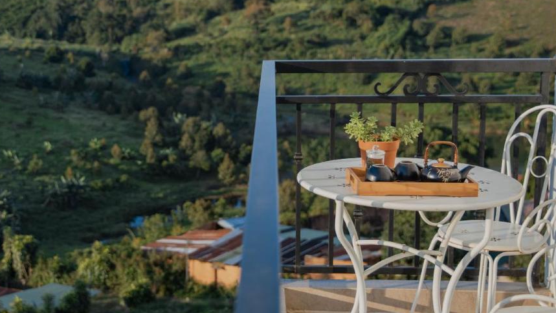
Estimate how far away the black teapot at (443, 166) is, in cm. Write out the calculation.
Opposite edges: (421, 169), (466, 169)
Real size ≈ 11.2 cm
Apparent size = 466 - 421 = 45 px
Focal length ≈ 810 px
Depth = focal length · real size / apparent size = 810 · 11.2 / 45 = 201.6 cm
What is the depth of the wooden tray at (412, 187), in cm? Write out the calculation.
Opposite edges: (345, 180), (479, 193)
Real size ≈ 32.3 cm
Apparent size = √((479 - 345)² + (193 - 180)²) = 135 px
Depth = focal length · real size / apparent size = 810 · 32.3 / 135 = 193.8 cm
